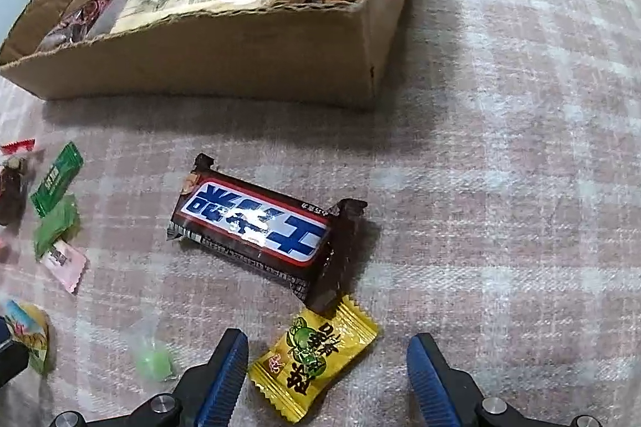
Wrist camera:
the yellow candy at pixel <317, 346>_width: 24 mm
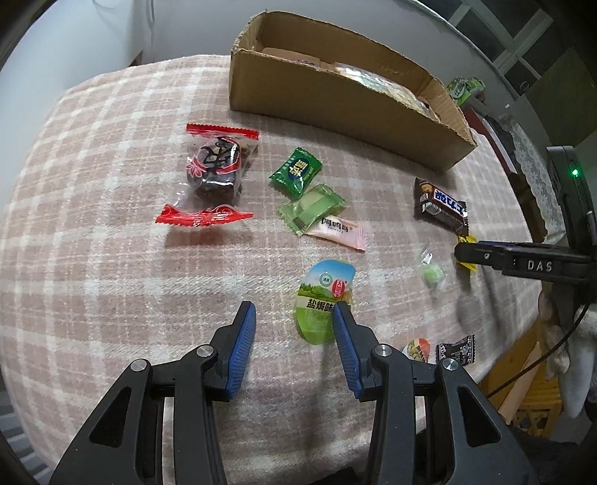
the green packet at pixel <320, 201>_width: 20 mm
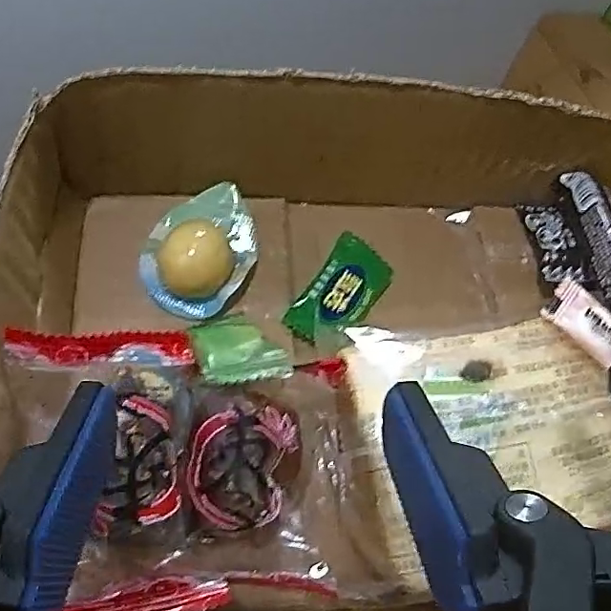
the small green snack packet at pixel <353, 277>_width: 23 mm
